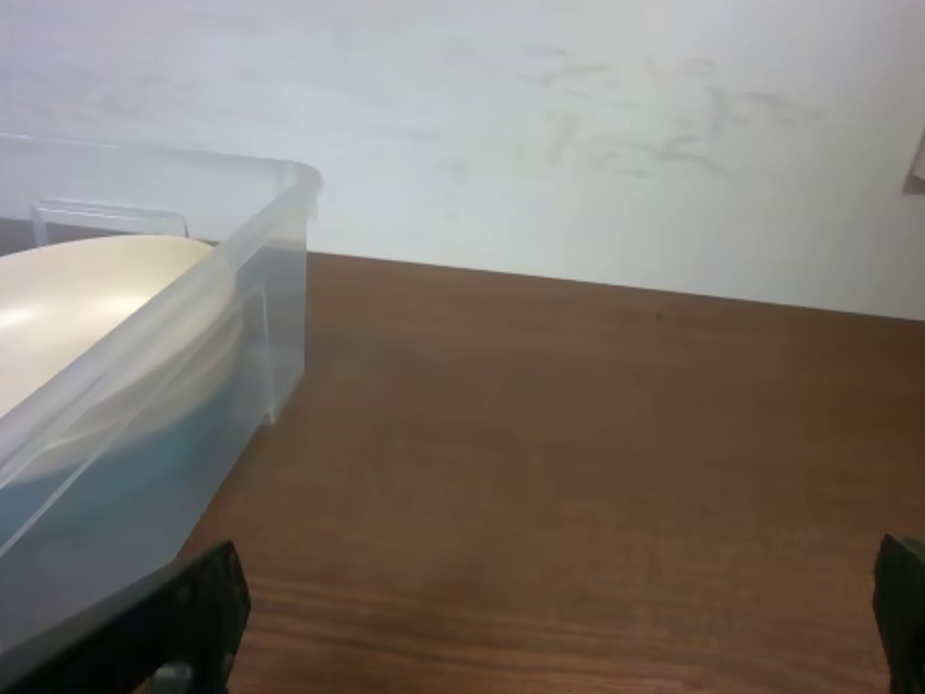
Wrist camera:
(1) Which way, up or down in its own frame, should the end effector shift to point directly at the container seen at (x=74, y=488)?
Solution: Down.
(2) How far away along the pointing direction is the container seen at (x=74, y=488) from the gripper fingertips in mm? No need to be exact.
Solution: 94 millimeters.
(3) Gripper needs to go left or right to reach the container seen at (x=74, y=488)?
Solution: Left.
